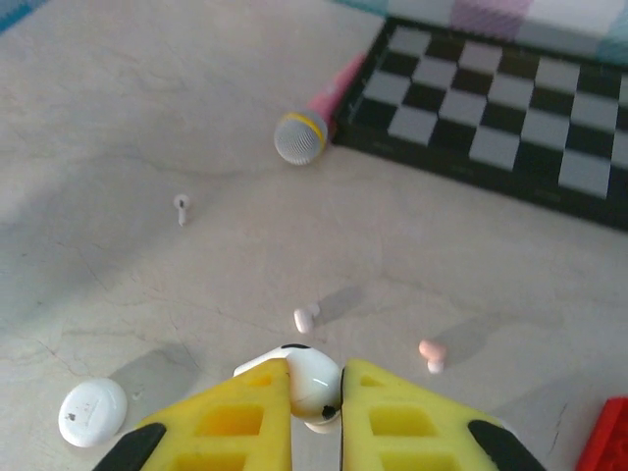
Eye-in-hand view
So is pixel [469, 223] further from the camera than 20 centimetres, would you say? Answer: yep
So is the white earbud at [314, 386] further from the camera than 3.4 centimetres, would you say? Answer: yep
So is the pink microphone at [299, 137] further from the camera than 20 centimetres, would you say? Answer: yep
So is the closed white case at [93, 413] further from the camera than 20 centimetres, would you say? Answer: yep
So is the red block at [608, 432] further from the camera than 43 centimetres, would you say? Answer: nope
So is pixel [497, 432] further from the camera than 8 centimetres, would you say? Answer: nope
